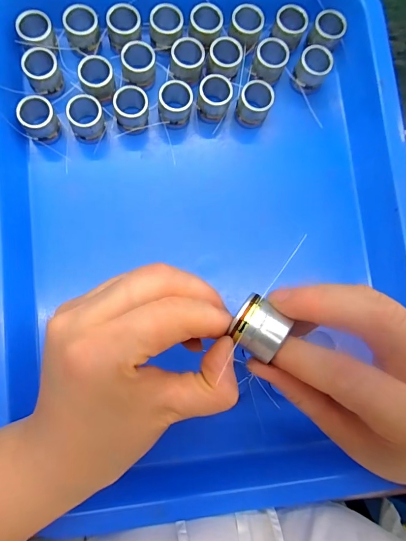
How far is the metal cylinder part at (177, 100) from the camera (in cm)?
27.3
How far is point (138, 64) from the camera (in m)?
0.262
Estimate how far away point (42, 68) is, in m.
0.253
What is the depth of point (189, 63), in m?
0.264
